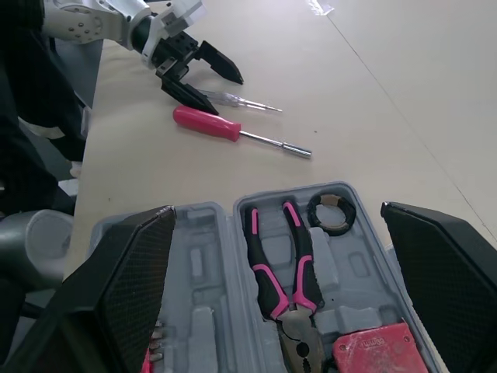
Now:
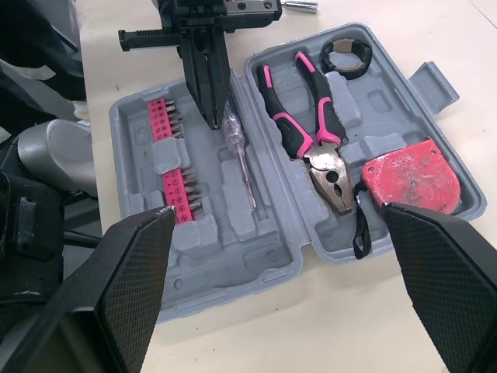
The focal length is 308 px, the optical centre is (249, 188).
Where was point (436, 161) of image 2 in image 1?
[408, 350]
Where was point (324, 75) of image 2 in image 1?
[309, 230]
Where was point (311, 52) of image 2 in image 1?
[299, 202]
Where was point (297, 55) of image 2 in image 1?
[286, 204]
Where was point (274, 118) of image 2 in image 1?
[254, 268]
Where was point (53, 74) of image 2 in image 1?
[62, 135]
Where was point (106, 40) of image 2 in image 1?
[112, 147]
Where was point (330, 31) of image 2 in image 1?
[319, 186]
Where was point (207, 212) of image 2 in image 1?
[168, 365]
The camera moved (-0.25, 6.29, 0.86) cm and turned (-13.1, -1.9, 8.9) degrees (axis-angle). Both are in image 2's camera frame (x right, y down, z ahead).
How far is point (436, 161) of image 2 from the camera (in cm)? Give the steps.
Same point in image 1: (408, 350)
Lens distortion: small
Without the rotation = (408, 350) rotated by (13.1, 1.9, -8.9) degrees = (425, 246)
Shift in y = 246 - 161 = 85 px
Pixels from centre = 246 - 188 = 58 px
Depth = (focal length × move down - pixels from centre × move ahead) / shift = (308 × 6.29 - 58 × 0.86) / 85 = (1937.32 - 49.88) / 85 = 1887.44 / 85 = 22.2 cm
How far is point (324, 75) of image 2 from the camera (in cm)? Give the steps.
Same point in image 1: (309, 230)
Lens distortion: small
Without the rotation = (309, 230) rotated by (13.1, 1.9, -8.9) degrees = (320, 149)
Shift in y = 149 - 75 = 74 px
Pixels from centre = 149 - 188 = -39 px
Depth = (focal length × move down - pixels from centre × move ahead) / shift = (308 × 6.29 - (-39) × 0.86) / 74 = (1937.32 - (-33.54)) / 74 = 1970.86 / 74 = 26.6 cm
